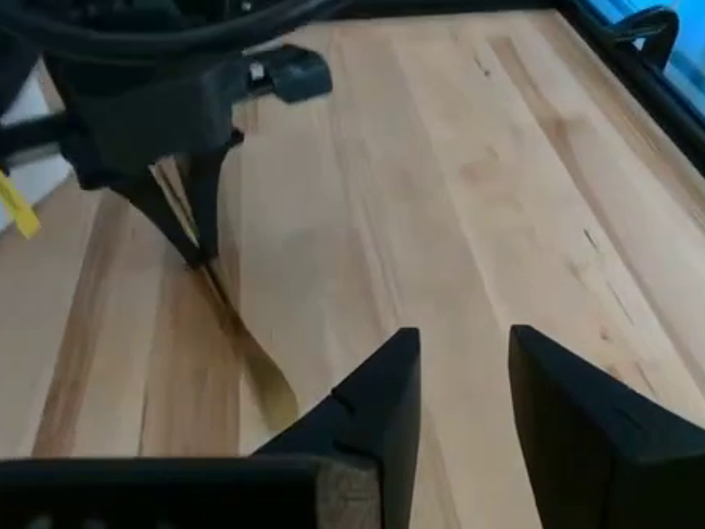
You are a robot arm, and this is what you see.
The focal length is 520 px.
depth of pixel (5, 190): 24.2cm
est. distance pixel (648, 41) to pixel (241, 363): 44.4cm
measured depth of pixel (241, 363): 26.6cm
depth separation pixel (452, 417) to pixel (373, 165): 12.2cm
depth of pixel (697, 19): 237.0cm
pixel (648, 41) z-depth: 43.5cm
